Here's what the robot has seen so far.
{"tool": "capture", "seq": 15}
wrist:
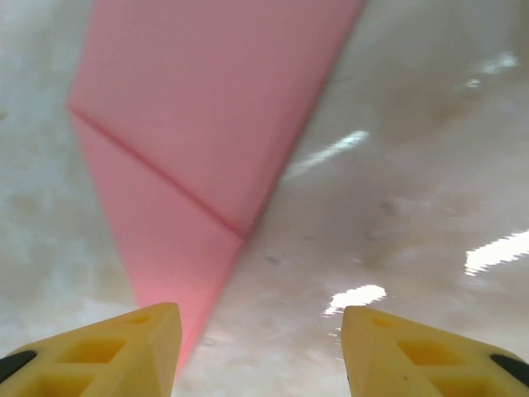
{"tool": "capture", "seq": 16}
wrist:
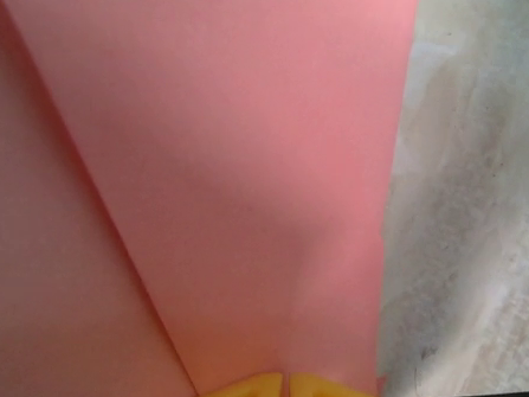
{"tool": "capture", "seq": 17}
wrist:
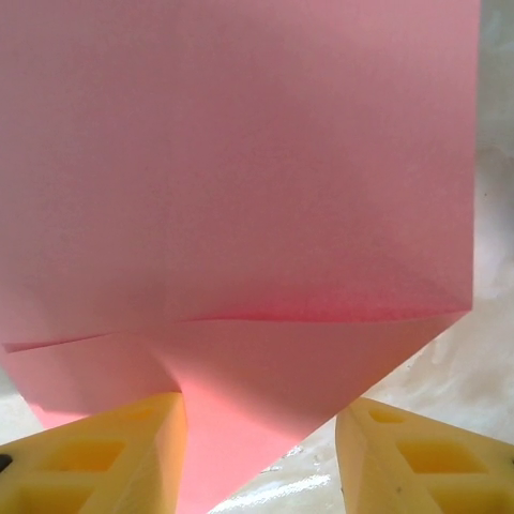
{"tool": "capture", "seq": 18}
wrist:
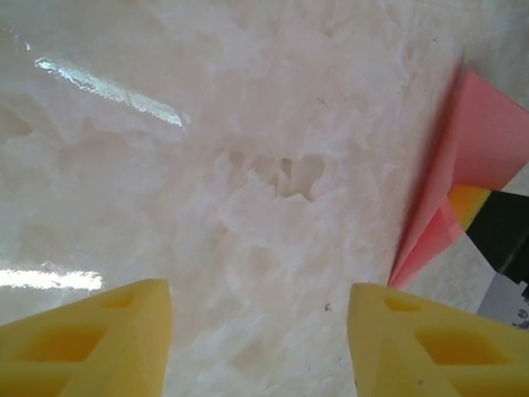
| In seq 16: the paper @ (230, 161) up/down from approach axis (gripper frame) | Up: 2.0 inches |
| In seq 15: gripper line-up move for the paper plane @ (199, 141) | Left: 1.0 inches / up: 1.5 inches |
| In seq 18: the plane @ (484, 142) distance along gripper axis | 9.9 inches |
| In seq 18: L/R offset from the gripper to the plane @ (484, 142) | Right: 7.1 inches |
